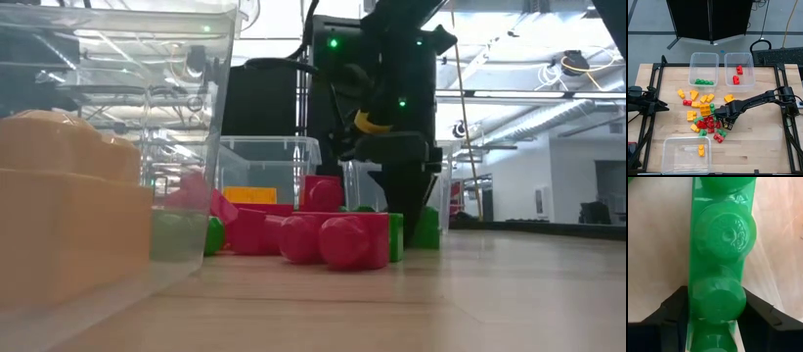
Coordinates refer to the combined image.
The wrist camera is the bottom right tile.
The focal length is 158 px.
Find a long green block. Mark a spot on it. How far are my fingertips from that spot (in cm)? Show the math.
Where the fingertips would meet: at (715, 292), depth ≈ 10.9 cm
Long green block: at (723, 235), depth ≈ 6.5 cm
Forward = object depth - fingertip depth = 6.5 - 10.9 = -4.4 cm
Right of the fingertips ≈ -0.1 cm
Down from the fingertips ≈ -3.1 cm
Distance = sqrt(forward^2 + right^2 + down^2) = sqrt((-4.4)^2 + (-0.1)^2 + (-3.1)^2) = 5.4 cm
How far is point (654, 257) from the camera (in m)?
0.101
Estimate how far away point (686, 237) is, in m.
0.099
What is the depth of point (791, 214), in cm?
10.1
